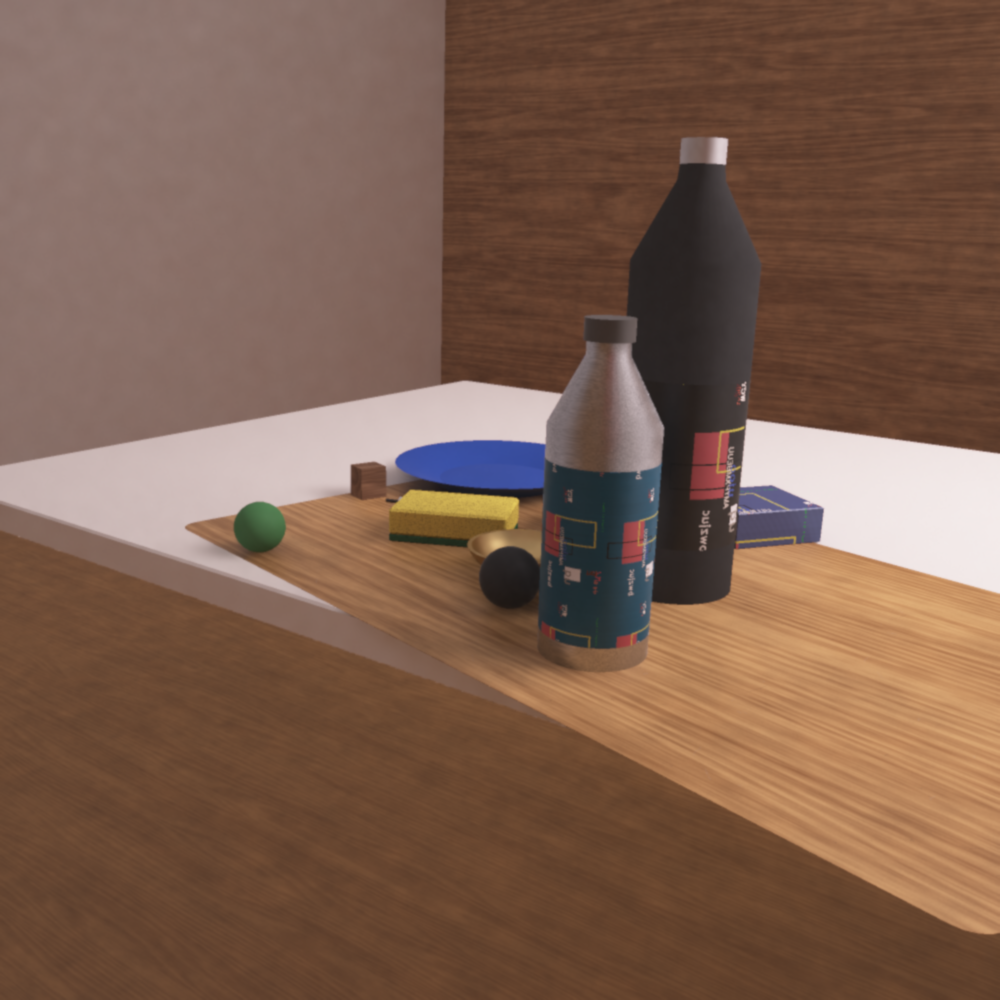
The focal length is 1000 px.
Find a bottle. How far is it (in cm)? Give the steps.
Position in the image: (696, 368)
Opposite edges: (664, 603), (707, 137)
Apparent size = √((707 − 664)² + (603 − 137)²) = 468 px
Actual size ≈ 31.2 cm
Distance = focal length × actual size ÷ apparent size = 1000 × 31.2 ÷ 468 = 66.7 cm
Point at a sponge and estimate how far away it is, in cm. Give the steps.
Position in the image: (449, 517)
Opposite edges: (389, 514), (517, 524)
Apparent size = √((517 − 389)² + (524 − 514)²) = 128 px
Actual size ≈ 10.6 cm
Distance = focal length × actual size ÷ apparent size = 1000 × 10.6 ÷ 128 = 82.8 cm
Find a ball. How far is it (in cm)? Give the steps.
Position in the image: (259, 527)
Opposite edges: (242, 545), (277, 509)
Apparent size = √((277 − 242)² + (545 − 509)²) = 50 px
Actual size ≈ 3.8 cm
Distance = focal length × actual size ÷ apparent size = 1000 × 3.8 ÷ 50 = 76.0 cm
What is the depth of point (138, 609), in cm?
234.7
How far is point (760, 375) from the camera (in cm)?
390.1
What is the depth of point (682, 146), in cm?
65.7
